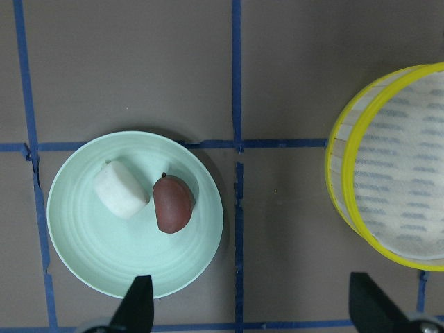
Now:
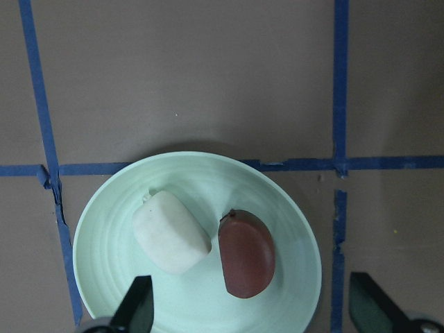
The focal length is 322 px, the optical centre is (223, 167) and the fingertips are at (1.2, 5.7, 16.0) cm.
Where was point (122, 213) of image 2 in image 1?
[85, 178]
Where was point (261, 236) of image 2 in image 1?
[182, 190]
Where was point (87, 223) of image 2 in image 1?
[58, 184]
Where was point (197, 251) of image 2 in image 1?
[138, 200]
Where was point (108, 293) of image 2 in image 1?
[72, 240]
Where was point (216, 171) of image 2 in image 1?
[154, 147]
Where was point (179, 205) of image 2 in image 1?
[127, 171]
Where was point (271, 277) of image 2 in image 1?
[189, 218]
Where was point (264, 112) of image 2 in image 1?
[187, 107]
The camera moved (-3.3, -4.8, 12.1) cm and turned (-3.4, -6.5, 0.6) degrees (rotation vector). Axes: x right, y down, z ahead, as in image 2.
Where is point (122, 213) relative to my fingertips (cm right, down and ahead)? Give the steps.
In image 1: (85, 178)
Lens distortion: small
With the camera's turn undone = (85, 178) rotated by (3.4, 6.5, -0.6) degrees = (126, 160)
Shift in y = 160 - 213 = -53 px
Pixels from centre = 160 - 167 = -7 px
Depth = (focal length × move down - pixels from centre × move ahead) / shift = (322 × (-4.8) - (-7) × 12.1) / (-53) = (-1545.6 - (-84.7)) / (-53) = -1460.9 / (-53) = 27.6 cm
Right of the camera = (x - centre x) × depth / focal length = (122 - 223) × 27.6 / 322 = -8.7 cm
Down from the camera = (y - centre y) × depth / focal length = (213 - 167) × 27.6 / 322 = 3.9 cm
From the fingertips = (right, down, depth) - fingertips = (-8.7, 3.9, 27.6) - (1.2, 5.7, 16.0) = (-9.9, -1.8, 11.6) cm
Between the fingers? no
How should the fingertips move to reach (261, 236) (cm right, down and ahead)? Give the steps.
In image 1: (182, 190)
Lens distortion: small
With the camera's turn undone = (182, 190) rotated by (3.4, 6.5, -0.6) degrees = (219, 171)
Shift in y = 171 - 236 = -65 px
Pixels from centre = 171 - 167 = 4 px
Depth = (focal length × move down - pixels from centre × move ahead) / shift = (322 × (-4.8) - 4 × 12.1) / (-65) = (-1545.6 - 48.4) / (-65) = -1594 / (-65) = 24.5 cm
Right of the camera = (x - centre x) × depth / focal length = (261 - 223) × 24.5 / 322 = 2.9 cm
Down from the camera = (y - centre y) × depth / focal length = (236 - 167) × 24.5 / 322 = 5.2 cm
From the fingertips = (right, down, depth) - fingertips = (2.9, 5.2, 24.5) - (1.2, 5.7, 16.0) = (1.7, -0.5, 8.5) cm
Between the fingers? no
